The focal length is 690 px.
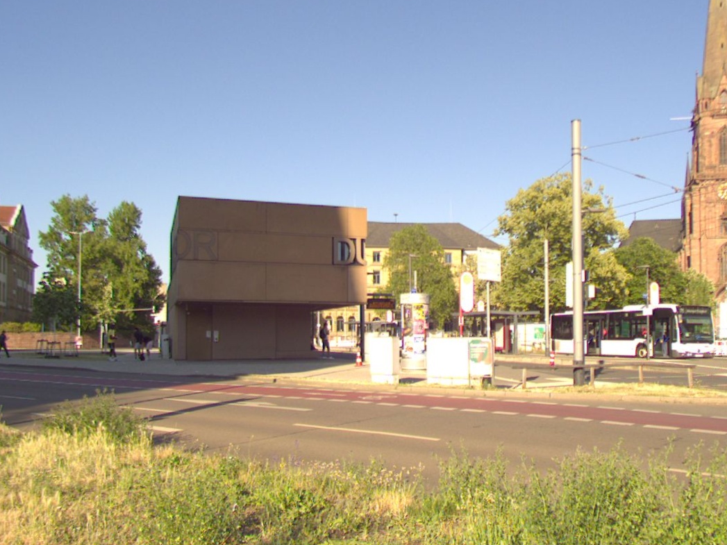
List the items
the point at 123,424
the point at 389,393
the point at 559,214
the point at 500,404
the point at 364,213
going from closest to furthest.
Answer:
the point at 123,424
the point at 500,404
the point at 389,393
the point at 364,213
the point at 559,214

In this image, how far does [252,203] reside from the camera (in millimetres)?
33423

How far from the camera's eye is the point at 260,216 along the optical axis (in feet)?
110

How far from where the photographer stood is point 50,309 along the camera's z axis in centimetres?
4442

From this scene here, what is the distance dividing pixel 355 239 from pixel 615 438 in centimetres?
2578

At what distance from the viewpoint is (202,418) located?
41.7 ft

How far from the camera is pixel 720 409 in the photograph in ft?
42.6

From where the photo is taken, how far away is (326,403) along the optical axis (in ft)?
48.2

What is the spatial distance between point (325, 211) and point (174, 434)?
2421 centimetres

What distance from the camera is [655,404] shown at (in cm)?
1362

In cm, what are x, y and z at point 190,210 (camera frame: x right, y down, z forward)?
(-797, -276, 3257)

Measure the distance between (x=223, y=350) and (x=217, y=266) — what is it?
5260 millimetres

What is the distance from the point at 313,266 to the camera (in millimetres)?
34094

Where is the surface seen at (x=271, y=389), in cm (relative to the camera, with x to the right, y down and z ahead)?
(-255, 318, 1935)

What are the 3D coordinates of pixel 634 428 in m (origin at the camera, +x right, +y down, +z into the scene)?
(4.18, 2.33, 10.40)

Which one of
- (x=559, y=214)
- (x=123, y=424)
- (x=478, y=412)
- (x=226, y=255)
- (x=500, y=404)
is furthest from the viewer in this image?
(x=559, y=214)

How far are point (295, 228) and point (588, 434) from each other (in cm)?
2535

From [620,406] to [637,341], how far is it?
83.2 feet

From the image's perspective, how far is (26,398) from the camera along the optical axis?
18.2m

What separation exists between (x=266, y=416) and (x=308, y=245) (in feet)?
71.4

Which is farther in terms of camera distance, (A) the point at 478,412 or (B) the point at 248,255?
(B) the point at 248,255

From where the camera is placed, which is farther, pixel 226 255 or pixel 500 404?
pixel 226 255

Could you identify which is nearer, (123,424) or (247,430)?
(123,424)
